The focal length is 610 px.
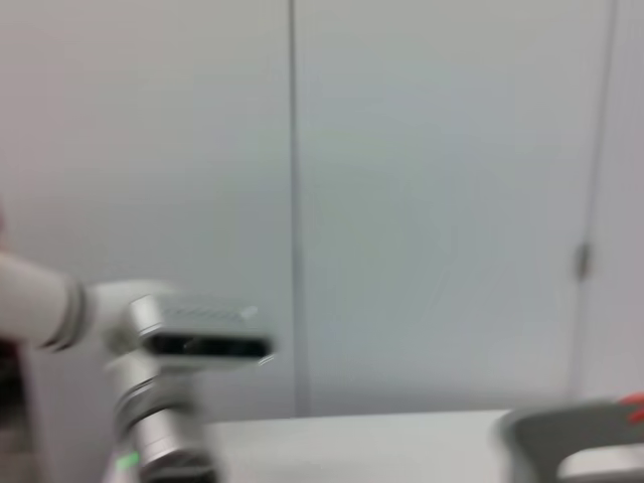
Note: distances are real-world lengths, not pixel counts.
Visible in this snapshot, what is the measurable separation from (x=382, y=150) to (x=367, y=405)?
0.34m

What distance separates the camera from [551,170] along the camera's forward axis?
0.73 metres

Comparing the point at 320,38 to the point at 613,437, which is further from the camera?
the point at 320,38

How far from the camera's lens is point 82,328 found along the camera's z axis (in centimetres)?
44.0

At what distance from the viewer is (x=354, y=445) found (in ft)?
2.28

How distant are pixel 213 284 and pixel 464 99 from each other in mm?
379

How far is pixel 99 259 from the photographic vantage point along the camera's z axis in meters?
0.77

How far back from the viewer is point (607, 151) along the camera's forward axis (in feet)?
2.35

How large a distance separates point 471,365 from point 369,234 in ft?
0.74

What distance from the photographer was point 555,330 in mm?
790

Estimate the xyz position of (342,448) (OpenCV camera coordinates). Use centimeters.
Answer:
(1.6, 23.0, 69.1)

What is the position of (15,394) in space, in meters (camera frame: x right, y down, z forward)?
(-1.002, 0.482, 1.971)

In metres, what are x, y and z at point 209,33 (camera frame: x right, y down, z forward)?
(-0.132, -0.235, 0.683)

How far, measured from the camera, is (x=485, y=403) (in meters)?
0.82

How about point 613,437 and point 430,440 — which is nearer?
point 613,437

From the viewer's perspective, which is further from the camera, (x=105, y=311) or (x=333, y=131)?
(x=333, y=131)

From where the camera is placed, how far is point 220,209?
2.441 feet

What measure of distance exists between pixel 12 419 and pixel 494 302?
1796 millimetres

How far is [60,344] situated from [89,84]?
0.38m

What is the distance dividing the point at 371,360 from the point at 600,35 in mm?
472

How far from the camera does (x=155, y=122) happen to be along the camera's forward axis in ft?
2.34
